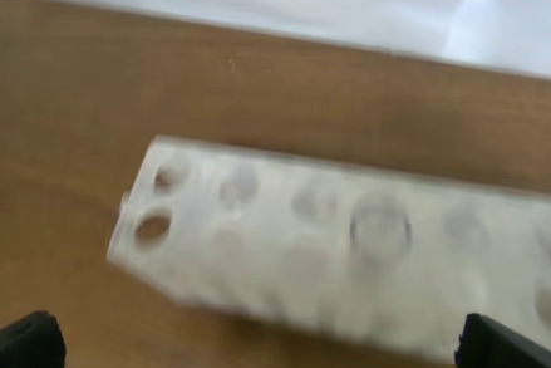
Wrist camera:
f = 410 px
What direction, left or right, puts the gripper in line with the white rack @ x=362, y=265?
Right.

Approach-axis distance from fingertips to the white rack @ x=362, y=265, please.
Roughly 5.2 centimetres.

